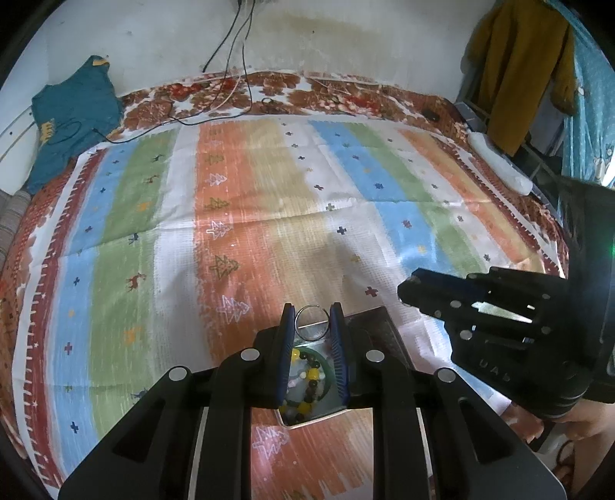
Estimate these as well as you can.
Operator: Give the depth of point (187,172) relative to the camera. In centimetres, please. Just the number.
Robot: 40.6
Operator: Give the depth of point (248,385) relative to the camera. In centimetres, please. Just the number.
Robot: 6.3
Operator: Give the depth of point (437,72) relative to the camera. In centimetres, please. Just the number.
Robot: 83.7
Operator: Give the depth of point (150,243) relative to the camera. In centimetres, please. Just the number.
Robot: 29.7
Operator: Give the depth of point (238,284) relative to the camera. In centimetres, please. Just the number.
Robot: 29.6
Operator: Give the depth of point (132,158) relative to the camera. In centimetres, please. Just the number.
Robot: 41.3
